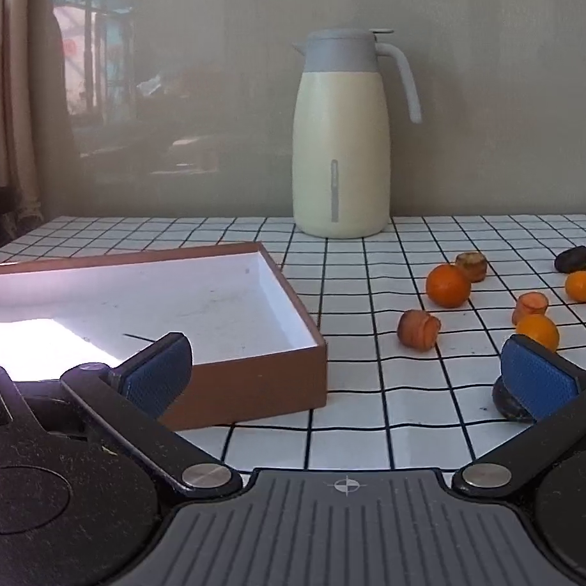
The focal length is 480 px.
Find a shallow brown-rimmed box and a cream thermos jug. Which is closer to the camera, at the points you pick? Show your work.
Shallow brown-rimmed box: pixel (36, 319), depth ≈ 36.8 cm
Cream thermos jug: pixel (342, 126), depth ≈ 58.4 cm
Compare the depths: 36.8 < 58.4
Answer: shallow brown-rimmed box
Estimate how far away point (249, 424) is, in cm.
26.9
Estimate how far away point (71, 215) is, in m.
0.75
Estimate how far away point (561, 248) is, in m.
0.57
